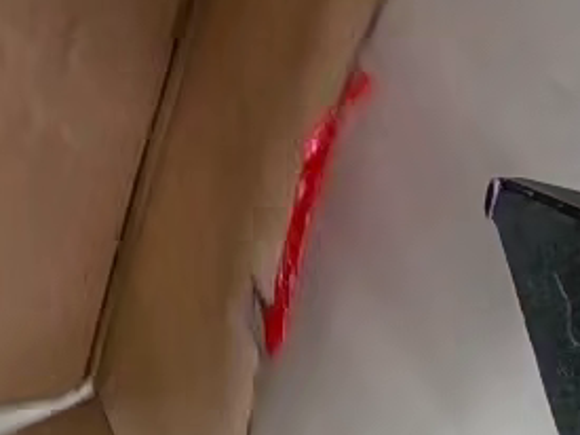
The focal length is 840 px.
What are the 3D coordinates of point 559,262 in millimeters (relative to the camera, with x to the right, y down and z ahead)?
(28, 4, 92)

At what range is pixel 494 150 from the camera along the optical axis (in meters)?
0.129

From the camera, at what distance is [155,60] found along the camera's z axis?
0.154 meters

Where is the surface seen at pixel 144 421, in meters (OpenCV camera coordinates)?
(-0.028, 0.038, 0.159)

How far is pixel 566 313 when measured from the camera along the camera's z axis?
0.091 meters

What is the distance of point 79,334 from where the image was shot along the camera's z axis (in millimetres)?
176

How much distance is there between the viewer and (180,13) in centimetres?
15.1

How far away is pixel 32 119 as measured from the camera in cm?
14.0

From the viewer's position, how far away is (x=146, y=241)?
158 millimetres

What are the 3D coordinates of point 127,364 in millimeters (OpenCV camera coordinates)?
(-33, 29, 165)

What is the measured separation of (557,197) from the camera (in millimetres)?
93

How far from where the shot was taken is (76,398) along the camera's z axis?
191mm

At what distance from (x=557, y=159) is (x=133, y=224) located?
0.081 m

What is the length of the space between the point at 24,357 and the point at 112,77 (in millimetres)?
64
